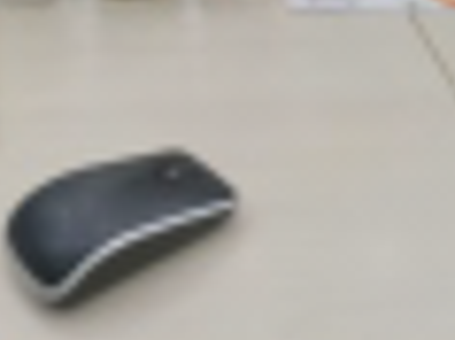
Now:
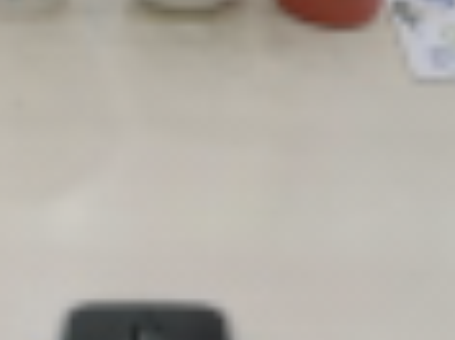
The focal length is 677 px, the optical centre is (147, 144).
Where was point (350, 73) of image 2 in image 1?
[246, 13]
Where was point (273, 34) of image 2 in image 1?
out of view
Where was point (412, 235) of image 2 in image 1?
[272, 88]
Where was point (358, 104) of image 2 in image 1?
[248, 29]
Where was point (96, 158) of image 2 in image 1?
[74, 69]
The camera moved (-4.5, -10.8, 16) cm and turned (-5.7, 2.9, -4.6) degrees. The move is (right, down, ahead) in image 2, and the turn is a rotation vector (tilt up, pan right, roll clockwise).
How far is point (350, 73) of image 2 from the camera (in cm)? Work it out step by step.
In image 1: (246, 13)
Lens distortion: too large to triangulate
Depth ≈ 33.7 cm
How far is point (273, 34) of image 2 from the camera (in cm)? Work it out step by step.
In image 1: out of view, so can't triangulate
Depth ≈ 36.2 cm
